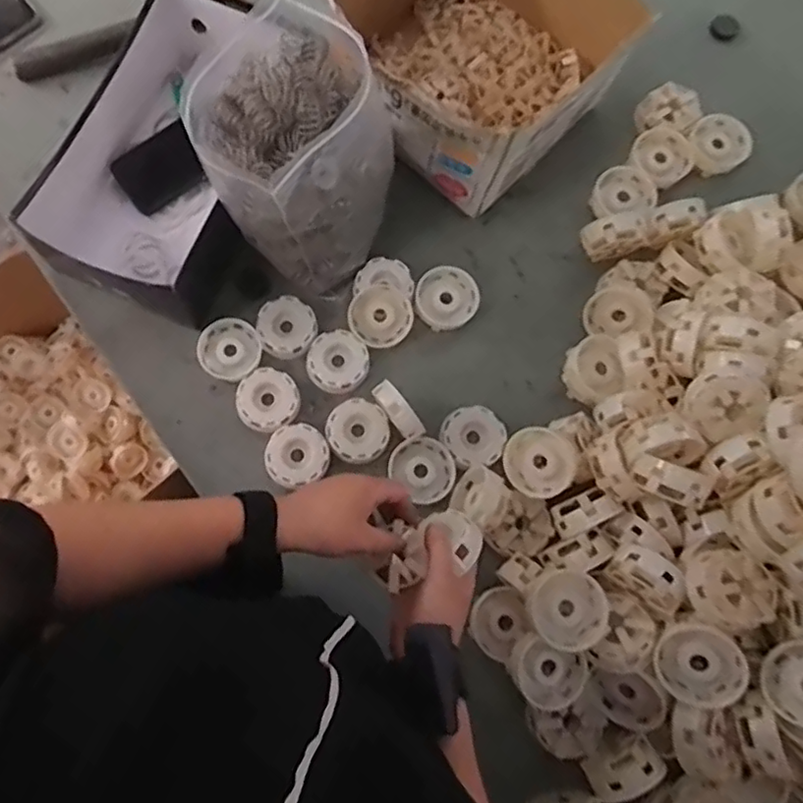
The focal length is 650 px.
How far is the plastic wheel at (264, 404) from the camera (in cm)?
69.8
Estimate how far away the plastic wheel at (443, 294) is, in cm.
72.7
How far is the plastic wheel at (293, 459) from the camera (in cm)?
68.4
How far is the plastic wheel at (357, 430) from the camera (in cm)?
69.2
